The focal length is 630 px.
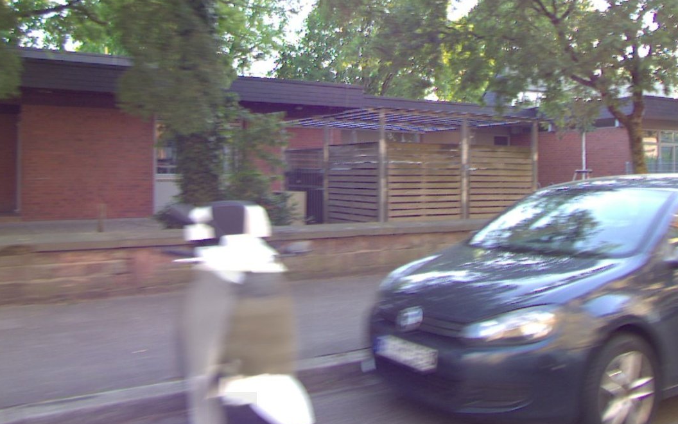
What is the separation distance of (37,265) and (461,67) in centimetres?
1055

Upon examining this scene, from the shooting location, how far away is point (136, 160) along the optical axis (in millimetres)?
16962

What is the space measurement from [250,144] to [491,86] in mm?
4444

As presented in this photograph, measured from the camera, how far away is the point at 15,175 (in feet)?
57.7

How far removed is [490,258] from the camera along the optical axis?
13.5ft

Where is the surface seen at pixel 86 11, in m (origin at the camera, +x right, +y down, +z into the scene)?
(-5.20, -3.96, 12.49)

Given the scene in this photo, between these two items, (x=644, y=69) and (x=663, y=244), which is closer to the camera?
(x=663, y=244)

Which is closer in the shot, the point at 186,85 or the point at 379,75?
the point at 186,85

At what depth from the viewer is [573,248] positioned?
4.12 meters

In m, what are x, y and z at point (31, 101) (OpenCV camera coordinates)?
(-7.79, -2.67, 15.45)

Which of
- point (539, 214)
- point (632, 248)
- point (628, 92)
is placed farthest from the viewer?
point (628, 92)

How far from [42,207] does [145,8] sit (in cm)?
943

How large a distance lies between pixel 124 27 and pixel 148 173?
33.4ft

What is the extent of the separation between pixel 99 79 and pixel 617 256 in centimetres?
1440

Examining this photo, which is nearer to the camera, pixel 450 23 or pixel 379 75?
pixel 450 23

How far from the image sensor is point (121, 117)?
54.7 ft

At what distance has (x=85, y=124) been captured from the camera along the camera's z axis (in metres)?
16.2

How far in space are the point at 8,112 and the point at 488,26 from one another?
1379 centimetres

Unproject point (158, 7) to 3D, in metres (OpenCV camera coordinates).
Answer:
(-2.38, -2.59, 8.06)

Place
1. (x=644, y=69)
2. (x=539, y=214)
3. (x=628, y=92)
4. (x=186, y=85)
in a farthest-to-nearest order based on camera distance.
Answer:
(x=628, y=92) > (x=644, y=69) > (x=186, y=85) > (x=539, y=214)

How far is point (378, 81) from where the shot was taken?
47.7 m

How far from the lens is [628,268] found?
12.3 feet

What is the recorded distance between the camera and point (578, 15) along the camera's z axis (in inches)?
396
